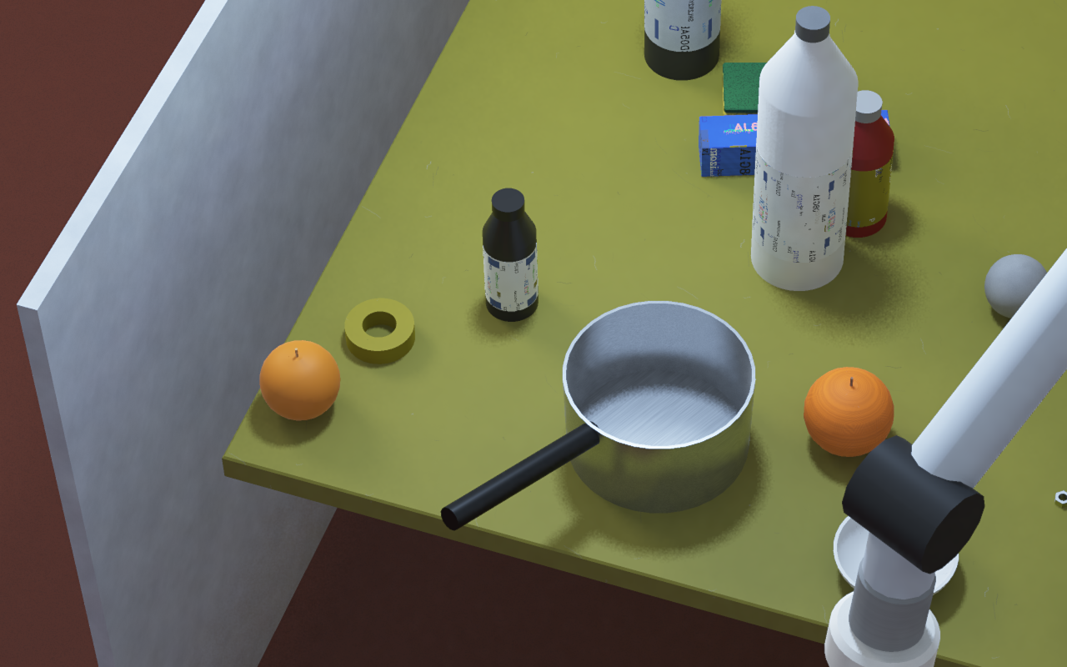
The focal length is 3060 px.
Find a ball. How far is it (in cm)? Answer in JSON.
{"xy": [1012, 283], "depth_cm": 280.6}
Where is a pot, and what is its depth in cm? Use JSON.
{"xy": [643, 413], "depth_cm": 277.8}
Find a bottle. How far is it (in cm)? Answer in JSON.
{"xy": [869, 168], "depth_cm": 284.6}
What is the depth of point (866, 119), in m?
2.818
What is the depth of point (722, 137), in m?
2.952
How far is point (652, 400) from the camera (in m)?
2.788
